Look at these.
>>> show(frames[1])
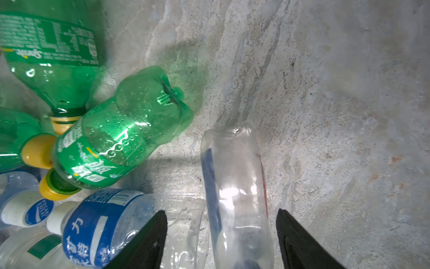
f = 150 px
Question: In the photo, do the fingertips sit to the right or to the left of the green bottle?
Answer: Right

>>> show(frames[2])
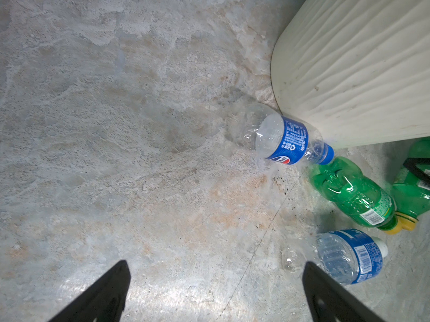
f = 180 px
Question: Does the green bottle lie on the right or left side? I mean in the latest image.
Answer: Right

